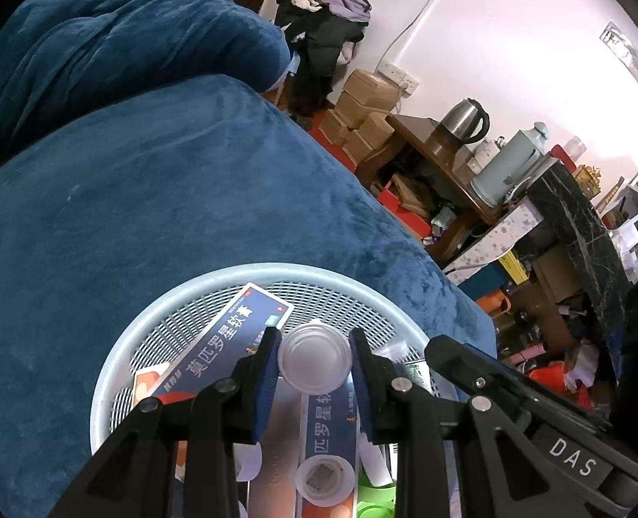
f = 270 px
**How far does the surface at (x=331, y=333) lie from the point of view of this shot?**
4.6 in

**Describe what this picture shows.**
A black gripper holds a clear round plastic item over a pale basket of boxes and small containers on a blue bed, with a wooden table, a kettle and a cluttered shelf in the background.

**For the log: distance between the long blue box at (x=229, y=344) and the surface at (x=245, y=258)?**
6.1 in

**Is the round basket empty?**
No, it has things in it.

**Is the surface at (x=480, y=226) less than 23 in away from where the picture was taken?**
no

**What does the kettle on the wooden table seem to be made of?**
It seems to be made of shiny metal with a black handle.

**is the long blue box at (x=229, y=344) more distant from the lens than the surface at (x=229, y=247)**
no

